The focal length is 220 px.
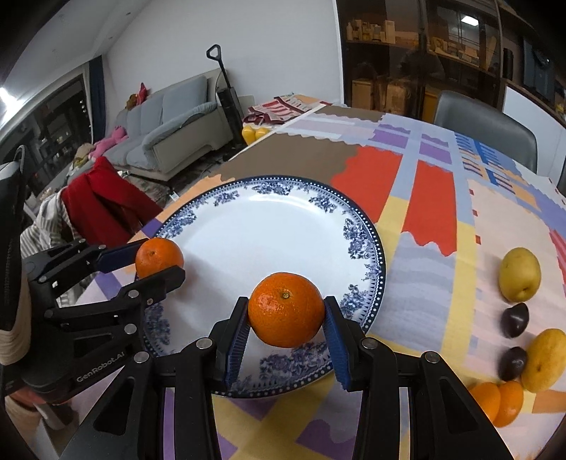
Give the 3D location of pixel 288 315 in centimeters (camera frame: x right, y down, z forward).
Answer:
(0.1, 3.2, 9.4)

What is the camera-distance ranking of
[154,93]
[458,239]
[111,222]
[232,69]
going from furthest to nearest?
[154,93], [232,69], [111,222], [458,239]

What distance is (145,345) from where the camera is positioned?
12.1cm

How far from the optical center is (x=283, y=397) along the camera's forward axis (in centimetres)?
10.8

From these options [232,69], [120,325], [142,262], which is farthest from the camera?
[232,69]

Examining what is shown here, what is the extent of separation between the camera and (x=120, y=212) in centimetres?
33.8

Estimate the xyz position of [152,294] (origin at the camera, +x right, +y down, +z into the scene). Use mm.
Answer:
(-86, 32, 118)

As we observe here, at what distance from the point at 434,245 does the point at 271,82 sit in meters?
1.744

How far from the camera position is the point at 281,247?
0.181 meters

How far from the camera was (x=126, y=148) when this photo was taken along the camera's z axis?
6.045 feet

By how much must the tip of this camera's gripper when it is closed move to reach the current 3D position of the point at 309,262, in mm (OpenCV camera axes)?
(16, -23, 38)

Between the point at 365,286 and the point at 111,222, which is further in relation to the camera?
the point at 111,222

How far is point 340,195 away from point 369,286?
98mm

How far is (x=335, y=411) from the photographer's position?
0.099m

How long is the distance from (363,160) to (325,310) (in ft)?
0.784

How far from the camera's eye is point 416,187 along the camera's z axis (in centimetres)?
22.3

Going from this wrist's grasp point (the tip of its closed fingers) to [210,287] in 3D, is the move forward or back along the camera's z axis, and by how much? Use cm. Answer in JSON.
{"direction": "forward", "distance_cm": 3.3}

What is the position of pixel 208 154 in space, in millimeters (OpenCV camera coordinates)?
(-794, -912, 1981)

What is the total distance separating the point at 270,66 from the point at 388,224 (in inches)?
67.15

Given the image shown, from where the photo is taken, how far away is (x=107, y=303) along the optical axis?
0.090m

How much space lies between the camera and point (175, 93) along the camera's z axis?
160.3 centimetres

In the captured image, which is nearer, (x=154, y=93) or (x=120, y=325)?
(x=120, y=325)

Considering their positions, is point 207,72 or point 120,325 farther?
point 207,72

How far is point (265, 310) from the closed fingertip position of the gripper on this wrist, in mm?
35

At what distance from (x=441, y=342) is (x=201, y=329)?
0.560ft

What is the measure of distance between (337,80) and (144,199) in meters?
1.408

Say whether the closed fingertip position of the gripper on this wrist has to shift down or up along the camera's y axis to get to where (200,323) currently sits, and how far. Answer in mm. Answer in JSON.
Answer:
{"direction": "down", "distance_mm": 21}
